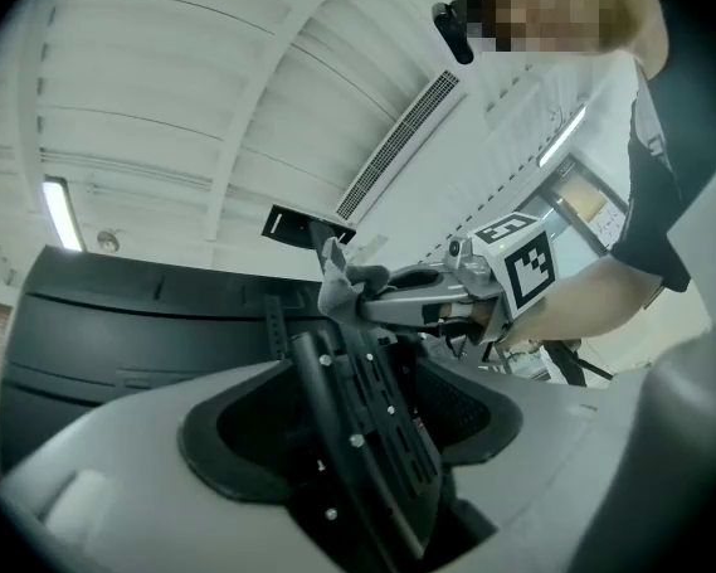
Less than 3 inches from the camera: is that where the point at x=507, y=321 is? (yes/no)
No.
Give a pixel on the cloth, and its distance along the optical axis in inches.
x=347, y=282, 6.0 inches
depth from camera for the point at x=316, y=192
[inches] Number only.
61.1
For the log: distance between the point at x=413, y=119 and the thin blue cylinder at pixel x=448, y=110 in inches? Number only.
Thin blue cylinder not visible.
